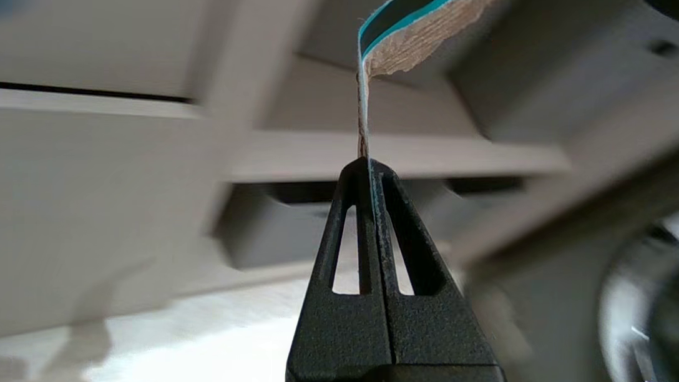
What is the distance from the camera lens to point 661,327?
72.8 cm

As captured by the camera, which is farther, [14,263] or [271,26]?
[14,263]

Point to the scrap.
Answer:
[425,29]

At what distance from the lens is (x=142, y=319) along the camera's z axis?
0.724 m

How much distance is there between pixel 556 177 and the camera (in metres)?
0.848

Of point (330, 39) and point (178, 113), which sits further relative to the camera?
point (330, 39)

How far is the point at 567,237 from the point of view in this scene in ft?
2.785

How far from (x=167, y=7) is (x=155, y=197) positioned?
0.204 meters

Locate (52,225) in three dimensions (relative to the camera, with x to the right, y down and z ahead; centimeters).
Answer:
(-26.9, 3.2, 37.1)

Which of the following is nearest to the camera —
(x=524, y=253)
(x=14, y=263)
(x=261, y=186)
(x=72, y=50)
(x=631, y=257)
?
(x=72, y=50)

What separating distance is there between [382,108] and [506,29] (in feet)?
0.763

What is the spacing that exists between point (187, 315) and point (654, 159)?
2.963 feet

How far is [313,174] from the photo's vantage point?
0.521 m

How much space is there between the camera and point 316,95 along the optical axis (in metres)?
0.603

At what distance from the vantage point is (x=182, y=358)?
0.730 m

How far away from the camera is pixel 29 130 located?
0.897ft

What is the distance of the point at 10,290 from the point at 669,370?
1018 mm

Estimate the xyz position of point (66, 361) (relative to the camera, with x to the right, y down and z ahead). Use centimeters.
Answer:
(-44.7, 27.8, 64.9)
